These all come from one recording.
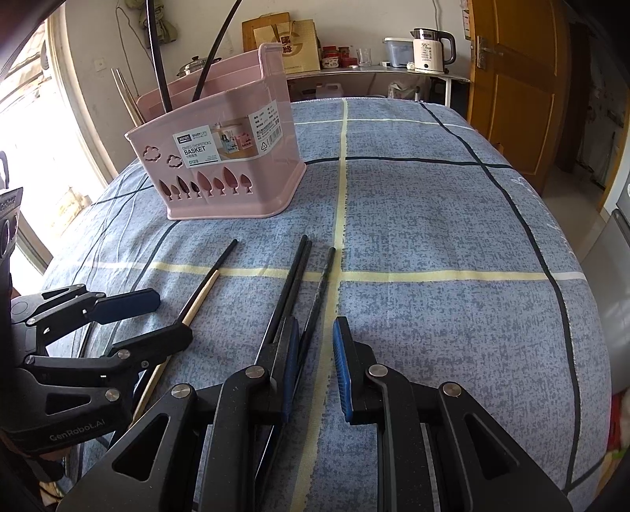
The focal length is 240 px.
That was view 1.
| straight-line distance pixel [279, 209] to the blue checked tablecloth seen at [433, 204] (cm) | 13 |
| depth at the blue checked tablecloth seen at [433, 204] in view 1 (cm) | 18 |
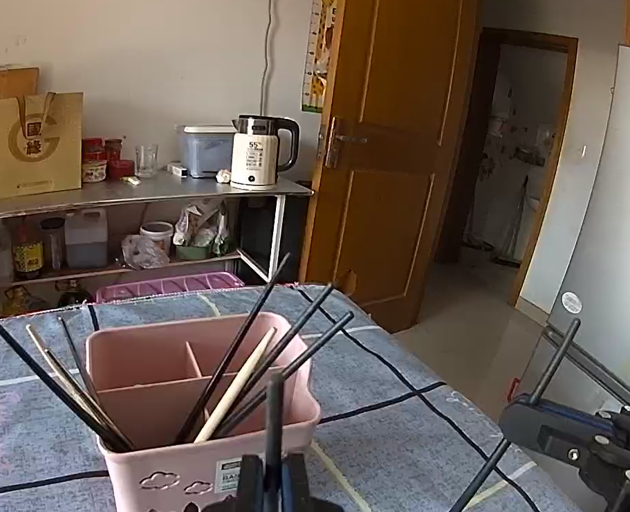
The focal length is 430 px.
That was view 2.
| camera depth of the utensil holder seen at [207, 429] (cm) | 23 |
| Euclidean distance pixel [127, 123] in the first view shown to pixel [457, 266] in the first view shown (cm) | 166 |
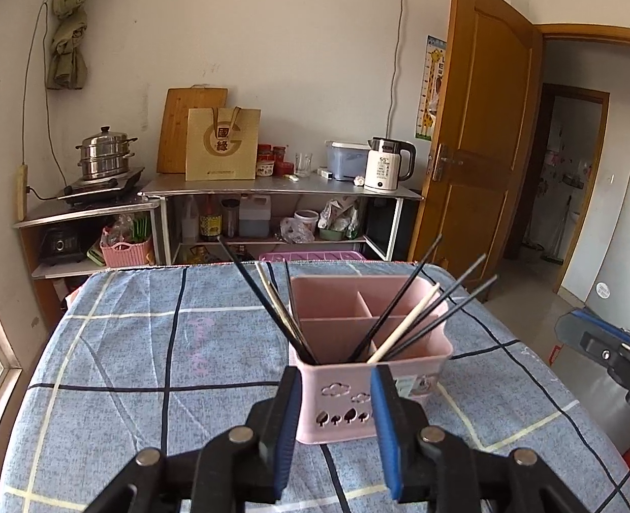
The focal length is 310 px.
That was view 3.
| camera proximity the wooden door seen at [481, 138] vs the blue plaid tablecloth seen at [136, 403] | blue plaid tablecloth |
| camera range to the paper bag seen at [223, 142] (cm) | 124 |
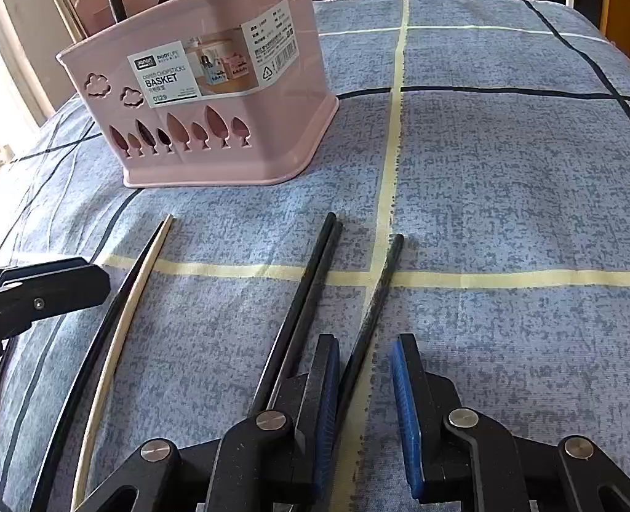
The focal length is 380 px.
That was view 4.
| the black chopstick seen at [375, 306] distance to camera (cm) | 14 |
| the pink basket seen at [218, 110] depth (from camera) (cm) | 18 |
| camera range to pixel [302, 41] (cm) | 19 |
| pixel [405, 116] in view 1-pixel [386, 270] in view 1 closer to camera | pixel [386, 270] in view 1 |
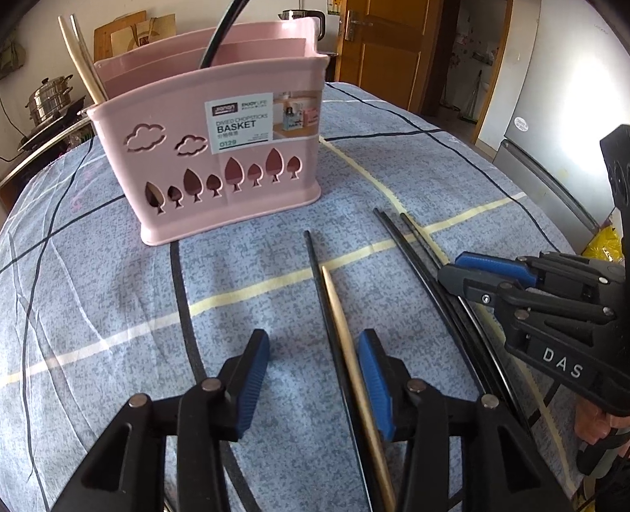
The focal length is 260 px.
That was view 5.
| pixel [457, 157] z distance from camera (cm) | 27 |
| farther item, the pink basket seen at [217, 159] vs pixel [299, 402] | pink basket seen at [217, 159] |
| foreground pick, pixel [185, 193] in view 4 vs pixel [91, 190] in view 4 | pixel [185, 193] in view 4 |
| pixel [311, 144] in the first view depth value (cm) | 28 |
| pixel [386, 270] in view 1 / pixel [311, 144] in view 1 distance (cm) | 21 |
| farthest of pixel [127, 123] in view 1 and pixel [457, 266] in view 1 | pixel [127, 123] in view 1 |
